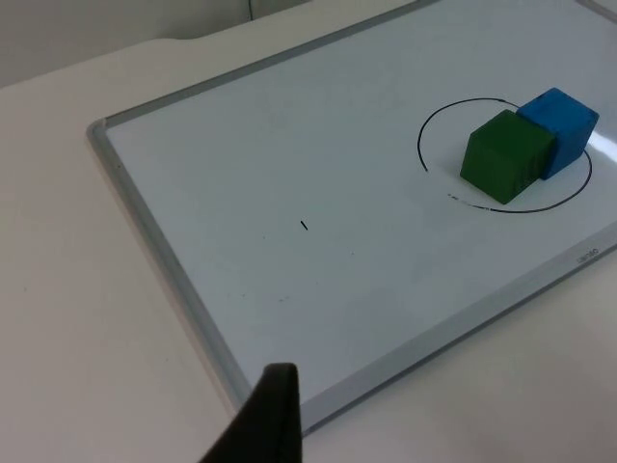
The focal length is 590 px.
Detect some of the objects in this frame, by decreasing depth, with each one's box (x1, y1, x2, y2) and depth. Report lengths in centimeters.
- whiteboard: [90, 0, 617, 431]; 52.0 cm
- blue cube: [518, 88, 599, 179]; 49.7 cm
- green cube: [460, 110, 554, 204]; 48.3 cm

